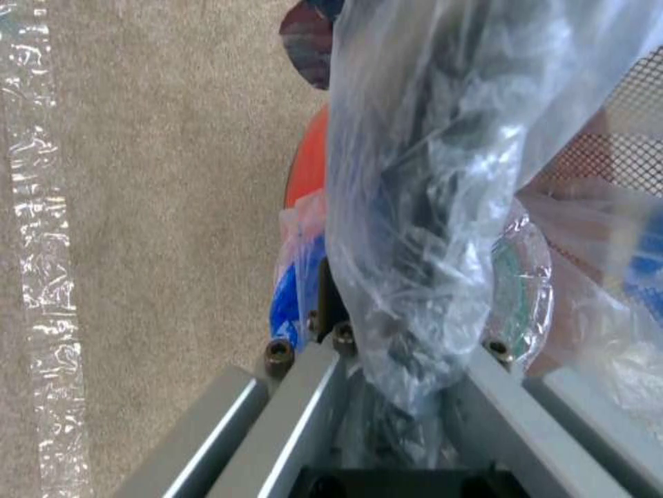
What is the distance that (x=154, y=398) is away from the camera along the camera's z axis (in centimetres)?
35.6

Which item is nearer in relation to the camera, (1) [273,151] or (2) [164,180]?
(2) [164,180]

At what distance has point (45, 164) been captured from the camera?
32.9 cm

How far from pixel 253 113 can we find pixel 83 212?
0.193 m

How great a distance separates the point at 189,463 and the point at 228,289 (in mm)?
331

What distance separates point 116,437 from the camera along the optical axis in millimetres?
345

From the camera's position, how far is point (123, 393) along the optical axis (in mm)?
347

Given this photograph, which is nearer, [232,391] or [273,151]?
[232,391]

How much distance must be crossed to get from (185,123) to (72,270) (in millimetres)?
160

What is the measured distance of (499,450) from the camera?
0.238ft

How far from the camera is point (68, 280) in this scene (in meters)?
0.334

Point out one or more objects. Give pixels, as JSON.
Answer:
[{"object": "crinkly clear bag", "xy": [414, 208]}]

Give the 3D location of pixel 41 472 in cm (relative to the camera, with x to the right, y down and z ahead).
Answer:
(-28.4, 16.4, 32.6)

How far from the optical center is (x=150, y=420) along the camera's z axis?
0.355m

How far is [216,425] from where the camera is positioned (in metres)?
0.070

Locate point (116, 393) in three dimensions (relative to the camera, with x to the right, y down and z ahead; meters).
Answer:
(-0.223, 0.113, 0.345)

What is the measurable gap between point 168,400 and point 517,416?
0.374 meters
